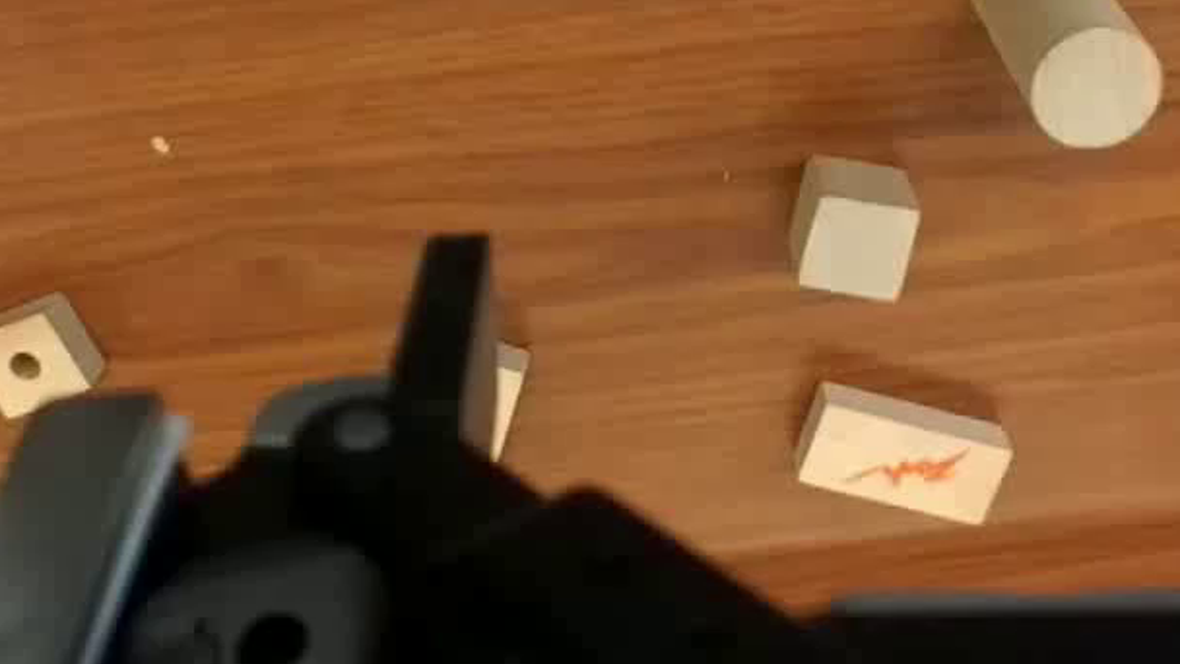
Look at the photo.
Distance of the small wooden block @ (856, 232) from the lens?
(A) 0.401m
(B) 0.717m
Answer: A
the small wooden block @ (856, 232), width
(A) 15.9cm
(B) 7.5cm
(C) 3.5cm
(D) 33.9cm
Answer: C
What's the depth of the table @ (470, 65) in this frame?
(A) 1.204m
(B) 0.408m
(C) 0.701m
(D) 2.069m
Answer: B
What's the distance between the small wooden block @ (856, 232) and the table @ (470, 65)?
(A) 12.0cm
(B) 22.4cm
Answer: A
